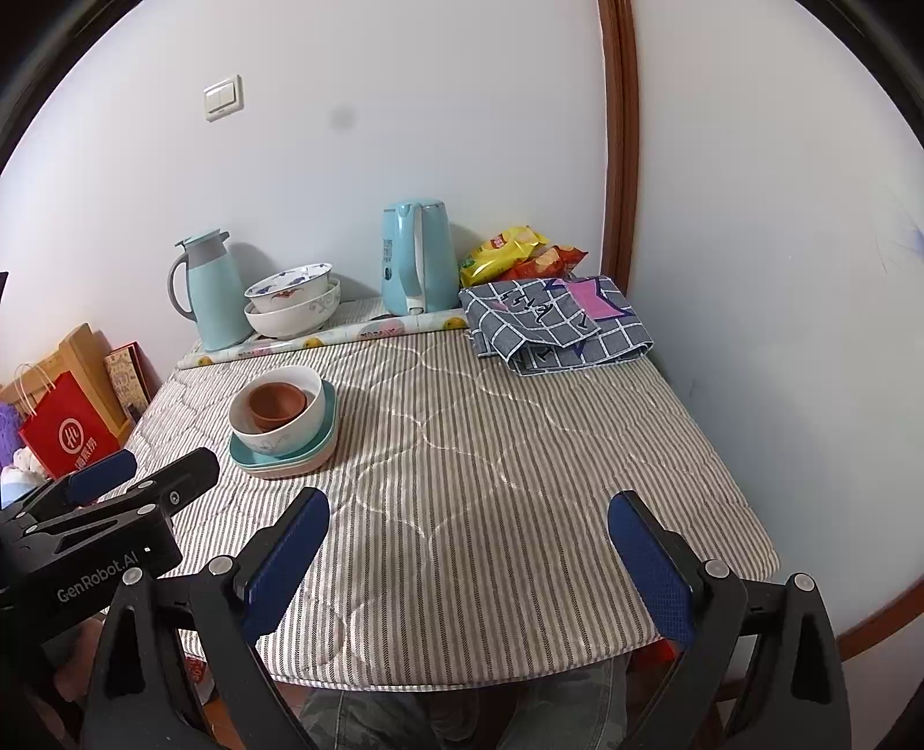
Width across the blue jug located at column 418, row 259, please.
About 12.5 cm.
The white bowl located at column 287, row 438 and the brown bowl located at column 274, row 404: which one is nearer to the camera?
The white bowl.
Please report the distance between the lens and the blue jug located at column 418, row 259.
About 54.6 cm.
